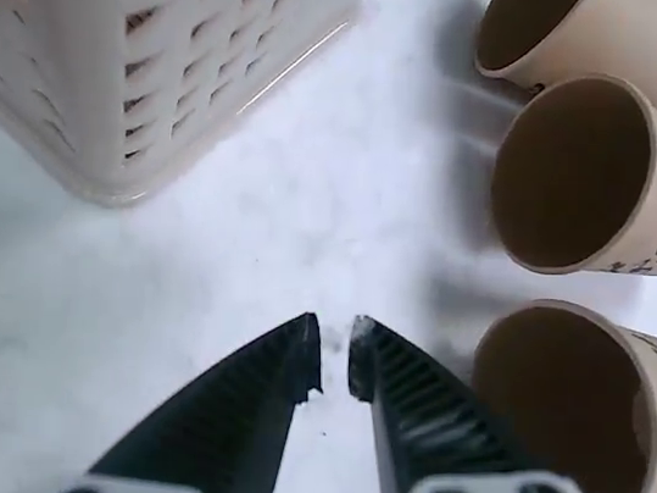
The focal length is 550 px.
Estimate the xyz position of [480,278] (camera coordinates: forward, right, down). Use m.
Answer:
(0.228, 0.063, 0.013)

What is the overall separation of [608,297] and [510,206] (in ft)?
0.229

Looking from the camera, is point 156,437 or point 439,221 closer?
point 156,437

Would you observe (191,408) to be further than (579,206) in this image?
No

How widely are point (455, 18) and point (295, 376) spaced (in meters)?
0.201

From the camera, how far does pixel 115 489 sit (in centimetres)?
7.6

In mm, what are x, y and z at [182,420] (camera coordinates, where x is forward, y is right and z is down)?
(95, -25, 29)

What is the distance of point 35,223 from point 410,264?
13.3 cm

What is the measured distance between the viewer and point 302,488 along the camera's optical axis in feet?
0.617

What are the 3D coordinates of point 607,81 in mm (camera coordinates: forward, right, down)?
(183, 93, -55)

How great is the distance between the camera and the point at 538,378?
21.2cm

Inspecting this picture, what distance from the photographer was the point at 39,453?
0.163 m

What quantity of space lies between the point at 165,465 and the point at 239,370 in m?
0.027

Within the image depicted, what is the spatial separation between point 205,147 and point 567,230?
0.145 meters

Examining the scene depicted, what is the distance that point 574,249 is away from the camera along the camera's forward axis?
21.6 centimetres

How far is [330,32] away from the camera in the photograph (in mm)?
226

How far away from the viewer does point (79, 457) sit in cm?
16.6

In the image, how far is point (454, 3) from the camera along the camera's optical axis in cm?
25.6

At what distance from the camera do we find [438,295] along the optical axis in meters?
0.219

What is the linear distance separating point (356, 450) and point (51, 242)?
0.406 feet

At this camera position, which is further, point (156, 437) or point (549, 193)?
point (549, 193)
